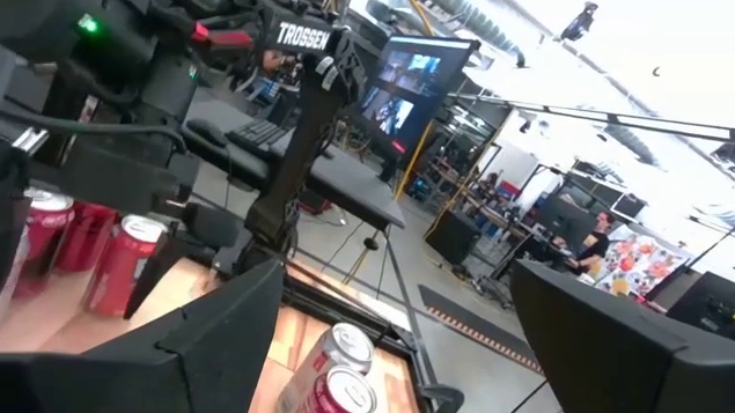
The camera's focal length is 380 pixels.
[request] Given point (557, 248) and point (546, 119), return the one farther from the camera.
[reply] Point (546, 119).
[request] I want the one farther from the camera, point (603, 204) or point (695, 83).
[reply] Point (603, 204).
[request] i need the depth for point (88, 286)
Report lengths in cm.
[reply] About 45 centimeters.
[request] Depth estimate for point (100, 273), please. Report lengths in cm.
[reply] About 44 centimeters.
